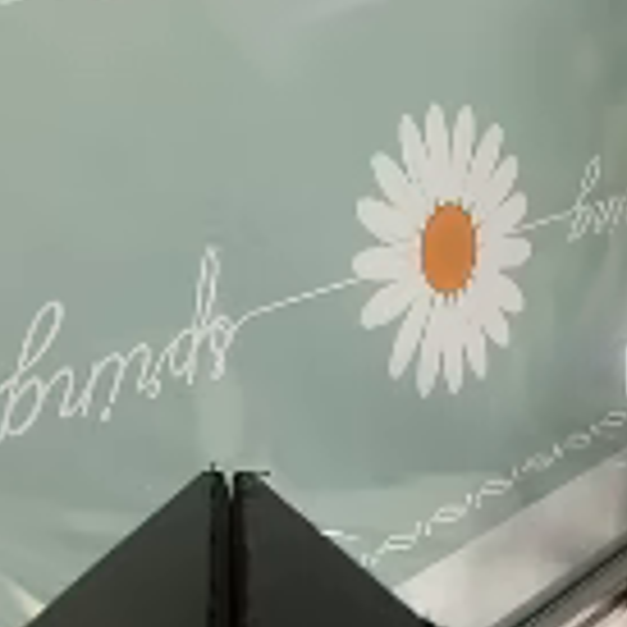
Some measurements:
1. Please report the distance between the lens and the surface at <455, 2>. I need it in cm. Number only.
44.8
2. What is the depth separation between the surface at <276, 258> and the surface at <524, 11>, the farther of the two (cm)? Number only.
9.7
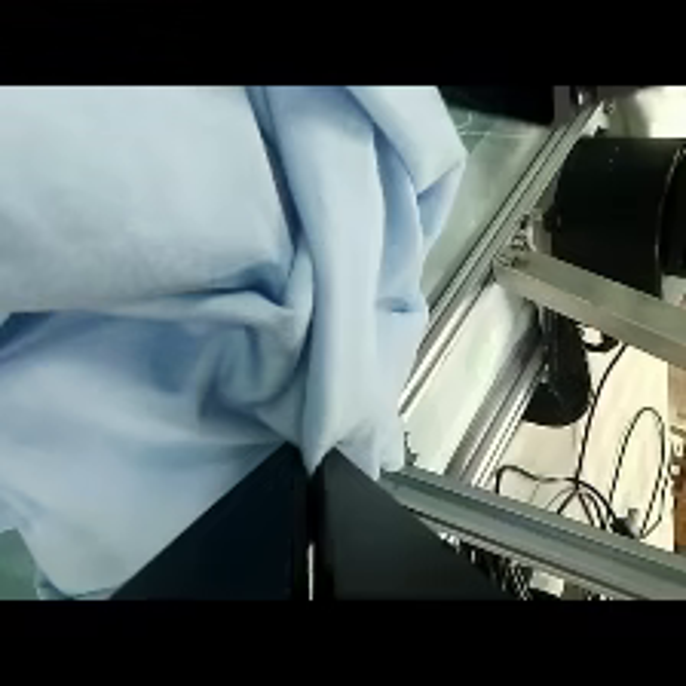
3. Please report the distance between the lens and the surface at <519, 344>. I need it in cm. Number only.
53.9
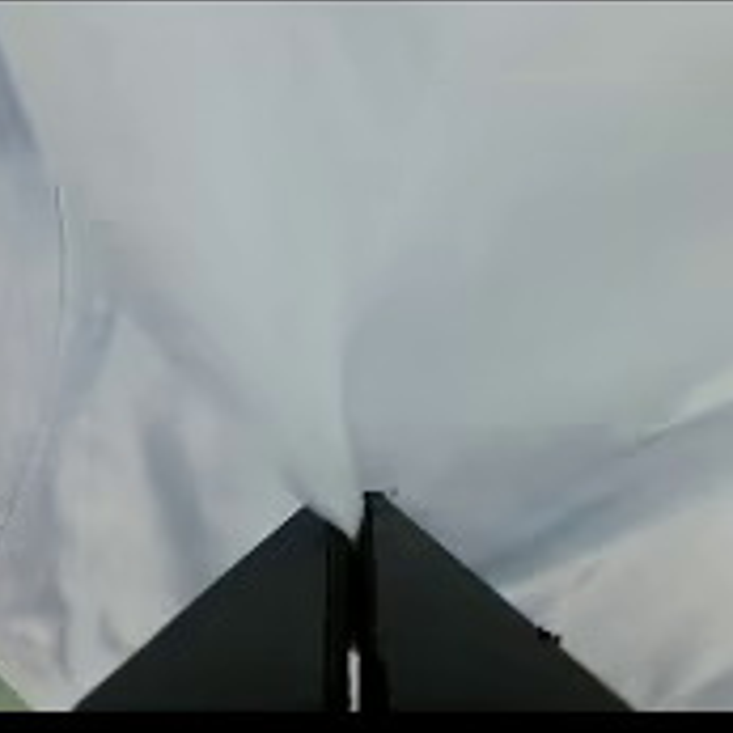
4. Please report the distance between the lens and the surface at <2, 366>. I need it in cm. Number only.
23.1
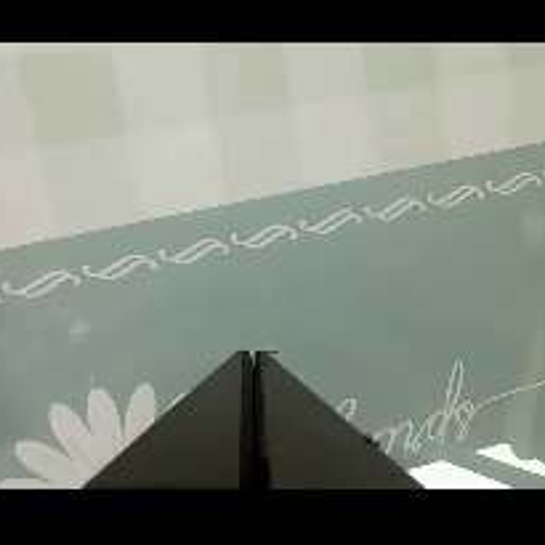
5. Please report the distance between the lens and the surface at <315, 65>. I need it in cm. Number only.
29.0
